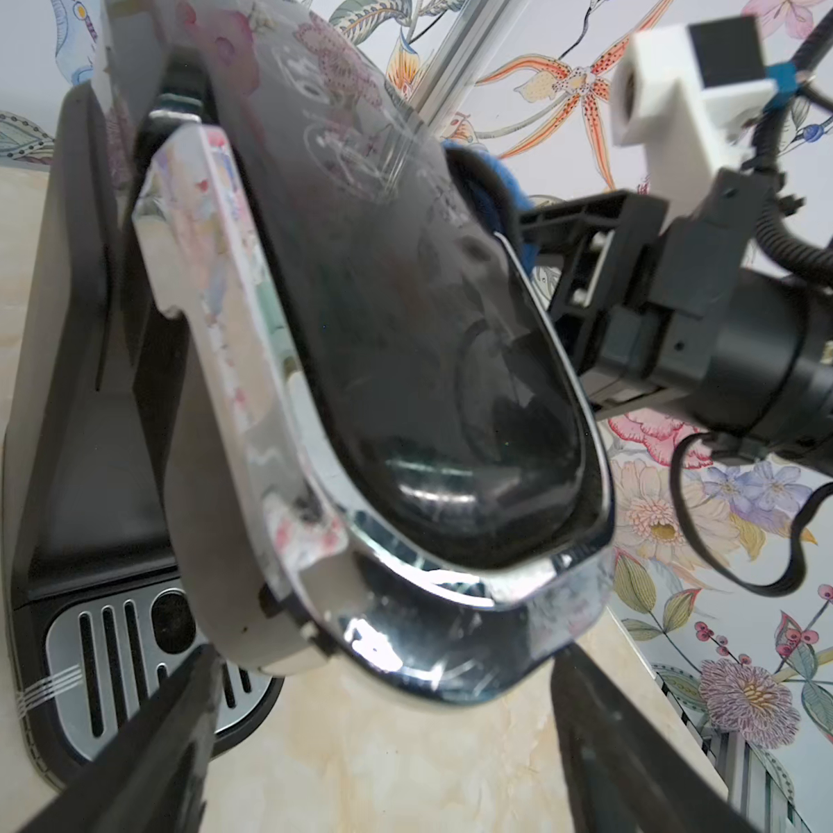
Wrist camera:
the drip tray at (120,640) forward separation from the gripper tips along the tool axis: 8 centimeters
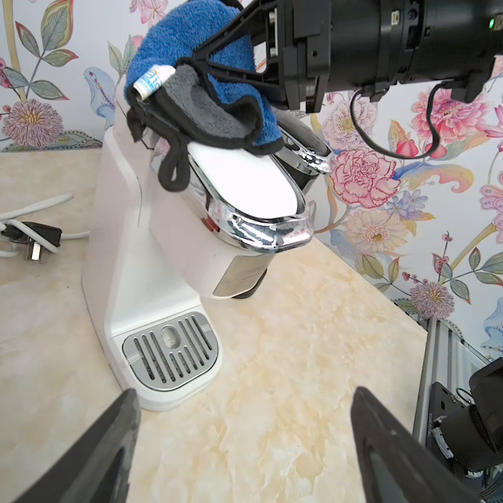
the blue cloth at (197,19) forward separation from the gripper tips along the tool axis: 18 centimeters
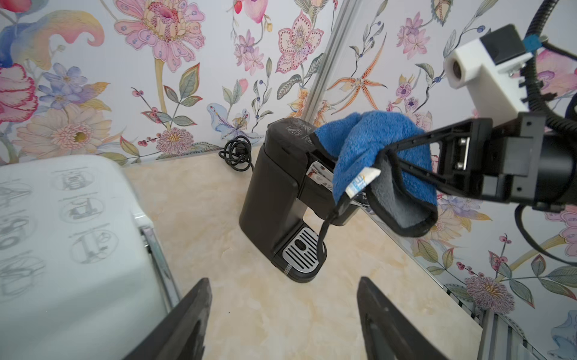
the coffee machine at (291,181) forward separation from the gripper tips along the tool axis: 21 centimeters
